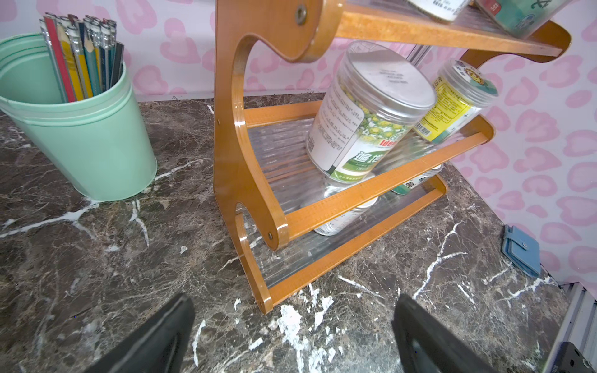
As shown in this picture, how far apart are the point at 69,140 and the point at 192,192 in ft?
0.508

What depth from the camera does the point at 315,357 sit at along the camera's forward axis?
0.276 m

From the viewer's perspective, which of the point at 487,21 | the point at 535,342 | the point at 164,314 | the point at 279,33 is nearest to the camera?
the point at 164,314

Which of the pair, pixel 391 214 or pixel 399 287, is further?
pixel 391 214

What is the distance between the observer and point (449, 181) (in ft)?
1.889

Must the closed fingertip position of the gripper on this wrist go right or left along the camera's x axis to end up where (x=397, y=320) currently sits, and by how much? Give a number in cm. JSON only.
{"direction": "right", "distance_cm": 4.8}

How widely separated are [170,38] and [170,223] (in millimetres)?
305

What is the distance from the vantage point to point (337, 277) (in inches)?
13.39

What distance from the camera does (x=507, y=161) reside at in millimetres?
598

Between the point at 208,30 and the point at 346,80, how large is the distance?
1.152ft

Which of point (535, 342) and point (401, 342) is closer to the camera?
point (401, 342)

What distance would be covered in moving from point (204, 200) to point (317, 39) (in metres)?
0.306

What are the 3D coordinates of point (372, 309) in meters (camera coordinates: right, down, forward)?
(0.129, 0.184, 0.331)

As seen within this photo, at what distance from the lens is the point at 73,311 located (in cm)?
22.9

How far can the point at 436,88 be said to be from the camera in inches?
11.71

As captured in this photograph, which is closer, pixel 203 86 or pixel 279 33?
pixel 279 33

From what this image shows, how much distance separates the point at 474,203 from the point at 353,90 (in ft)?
1.974

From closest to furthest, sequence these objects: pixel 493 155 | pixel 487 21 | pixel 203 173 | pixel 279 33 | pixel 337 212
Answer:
pixel 279 33, pixel 337 212, pixel 487 21, pixel 203 173, pixel 493 155

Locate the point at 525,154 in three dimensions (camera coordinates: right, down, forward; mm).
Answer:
(635, -80, 566)

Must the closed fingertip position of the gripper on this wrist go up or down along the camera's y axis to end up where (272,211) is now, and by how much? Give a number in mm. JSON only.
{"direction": "up", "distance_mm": 31}

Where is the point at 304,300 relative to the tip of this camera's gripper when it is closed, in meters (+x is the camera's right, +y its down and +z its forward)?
(0.019, 0.107, 0.211)

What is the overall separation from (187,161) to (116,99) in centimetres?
16.0

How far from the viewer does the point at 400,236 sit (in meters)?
0.422

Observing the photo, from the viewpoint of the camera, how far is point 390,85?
16.1 centimetres

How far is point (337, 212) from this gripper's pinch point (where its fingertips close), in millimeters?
121

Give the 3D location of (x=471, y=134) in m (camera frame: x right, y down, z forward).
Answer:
(0.347, -0.094, 0.402)

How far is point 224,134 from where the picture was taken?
0.691 ft
